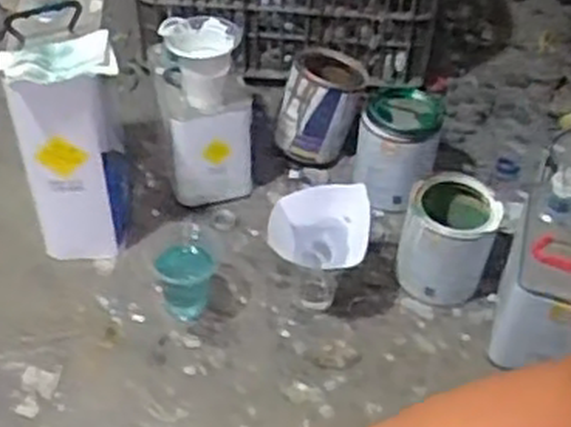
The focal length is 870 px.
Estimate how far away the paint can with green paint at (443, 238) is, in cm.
107.3
